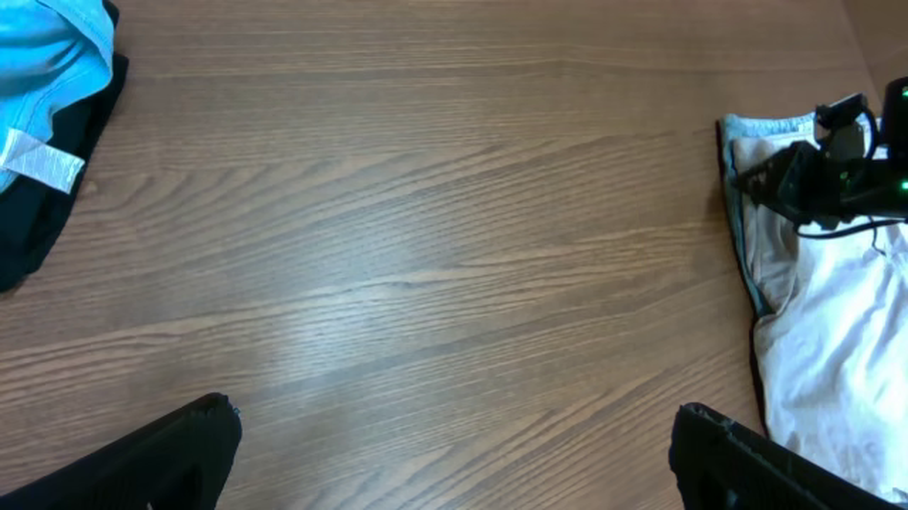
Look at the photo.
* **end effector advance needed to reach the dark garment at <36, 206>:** 223 mm
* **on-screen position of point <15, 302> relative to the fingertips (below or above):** above
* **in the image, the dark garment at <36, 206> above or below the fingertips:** above
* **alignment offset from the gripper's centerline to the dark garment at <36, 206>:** 286 mm to the left; 34 mm down
